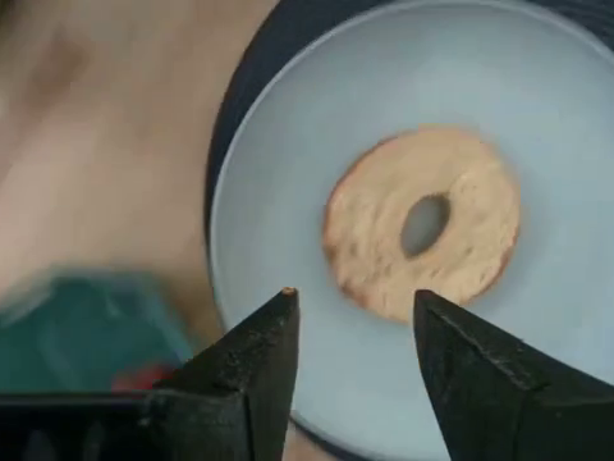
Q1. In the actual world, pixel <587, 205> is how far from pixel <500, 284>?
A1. Straight line: 7 centimeters.

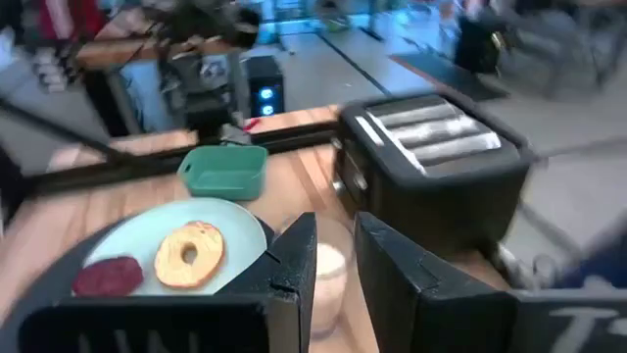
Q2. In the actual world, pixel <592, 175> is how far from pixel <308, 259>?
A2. Straight line: 298 centimeters.

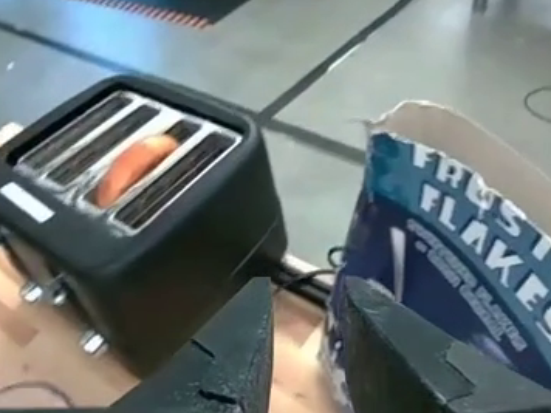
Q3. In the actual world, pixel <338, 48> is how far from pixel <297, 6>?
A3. Straight line: 61 centimeters.

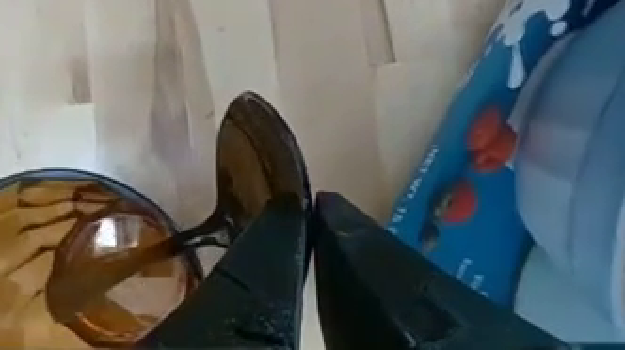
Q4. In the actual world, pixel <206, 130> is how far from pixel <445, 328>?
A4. Straight line: 23 centimeters.

